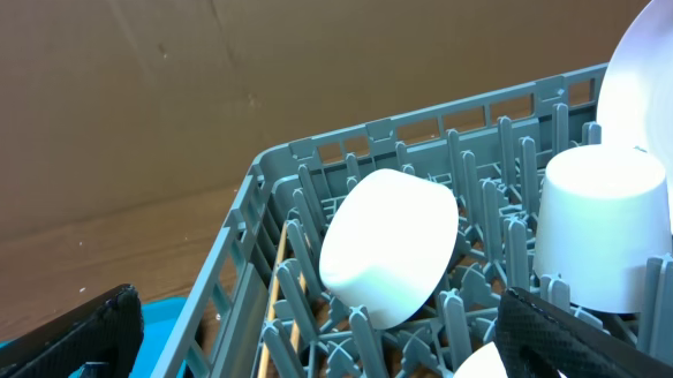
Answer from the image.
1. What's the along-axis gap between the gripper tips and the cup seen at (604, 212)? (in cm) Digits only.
10.5
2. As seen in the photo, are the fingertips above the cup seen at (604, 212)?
no
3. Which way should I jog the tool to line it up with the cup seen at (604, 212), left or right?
right
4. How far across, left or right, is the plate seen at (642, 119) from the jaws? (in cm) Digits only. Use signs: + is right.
26.0
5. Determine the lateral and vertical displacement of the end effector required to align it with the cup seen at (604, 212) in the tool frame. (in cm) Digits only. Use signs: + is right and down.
[15.7, 3.5]
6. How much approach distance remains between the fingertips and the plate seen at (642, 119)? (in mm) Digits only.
219
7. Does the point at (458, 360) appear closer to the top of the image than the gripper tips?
no
